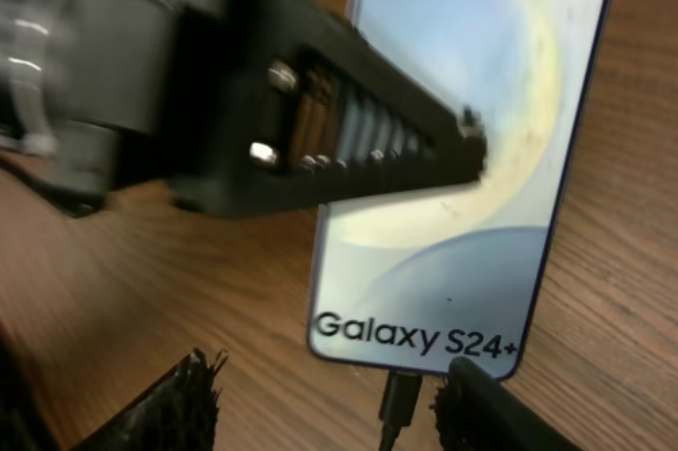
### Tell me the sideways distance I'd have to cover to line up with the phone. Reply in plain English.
My estimate is 0.030 metres to the right.

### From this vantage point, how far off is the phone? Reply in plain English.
It's roughly 0.145 metres from the lens.

